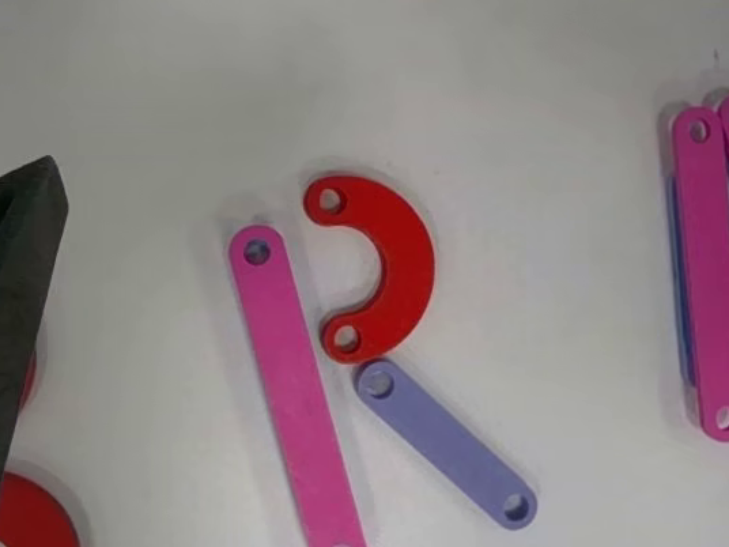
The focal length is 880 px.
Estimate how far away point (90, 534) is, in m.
0.308
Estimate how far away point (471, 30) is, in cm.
33.4
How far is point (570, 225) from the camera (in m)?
0.340
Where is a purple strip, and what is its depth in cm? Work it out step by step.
Location: (445, 442)
Edge pixels: (361, 366), (531, 521)
Size in the image = √((531 - 361)² + (521 - 366)²) = 230 px
Real size ≈ 9.0 cm
Distance = focal length × real size / size in the image = 880 × 9.0 / 230 = 34.4 cm
